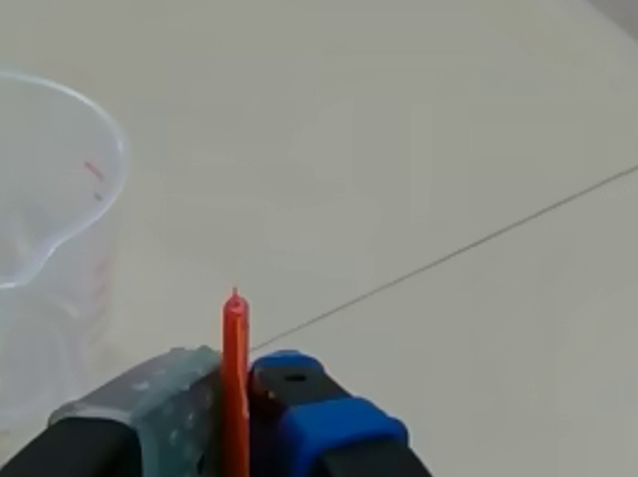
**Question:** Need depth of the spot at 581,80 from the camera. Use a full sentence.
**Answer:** Relative to the camera, the spot at 581,80 sits at a depth of 50.8 centimeters.

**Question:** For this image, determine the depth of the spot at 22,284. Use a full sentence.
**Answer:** The z-distance from the camera to the spot at 22,284 is 24.4 centimeters.

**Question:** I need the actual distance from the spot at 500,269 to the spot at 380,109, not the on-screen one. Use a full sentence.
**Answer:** A straight line from the spot at 500,269 to the spot at 380,109 would be 10.8 centimeters long.

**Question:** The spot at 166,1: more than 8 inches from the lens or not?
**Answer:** yes

